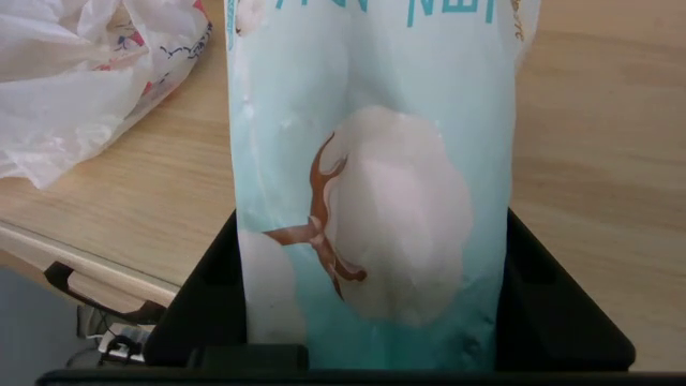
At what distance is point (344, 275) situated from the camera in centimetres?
8.0

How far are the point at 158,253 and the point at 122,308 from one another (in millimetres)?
115

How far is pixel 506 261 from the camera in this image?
3.33 inches

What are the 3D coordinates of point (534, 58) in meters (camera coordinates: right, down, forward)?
(0.144, -0.102, 0.260)

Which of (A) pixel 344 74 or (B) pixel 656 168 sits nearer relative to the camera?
(A) pixel 344 74

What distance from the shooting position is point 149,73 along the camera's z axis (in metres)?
0.27

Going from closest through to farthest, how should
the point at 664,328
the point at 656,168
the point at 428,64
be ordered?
1. the point at 428,64
2. the point at 664,328
3. the point at 656,168

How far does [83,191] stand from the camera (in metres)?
0.25

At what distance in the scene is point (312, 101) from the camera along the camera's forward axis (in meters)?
0.08

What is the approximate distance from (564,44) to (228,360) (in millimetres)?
313

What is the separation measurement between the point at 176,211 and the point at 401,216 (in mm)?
191

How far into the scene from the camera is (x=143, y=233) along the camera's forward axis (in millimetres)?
220

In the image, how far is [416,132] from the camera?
3.00 inches

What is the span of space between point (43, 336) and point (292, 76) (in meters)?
1.64

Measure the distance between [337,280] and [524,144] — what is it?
0.18 metres

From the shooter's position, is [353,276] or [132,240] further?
[132,240]

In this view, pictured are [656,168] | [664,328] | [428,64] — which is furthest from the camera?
[656,168]

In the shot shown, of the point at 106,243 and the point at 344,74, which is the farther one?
the point at 106,243

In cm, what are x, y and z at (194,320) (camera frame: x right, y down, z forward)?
(-3.1, 2.7, 7.4)

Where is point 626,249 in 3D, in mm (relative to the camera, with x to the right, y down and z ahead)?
(132, 26, 162)

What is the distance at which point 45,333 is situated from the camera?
48.39 inches

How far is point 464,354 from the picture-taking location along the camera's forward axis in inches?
3.16

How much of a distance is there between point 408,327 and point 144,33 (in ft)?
1.07
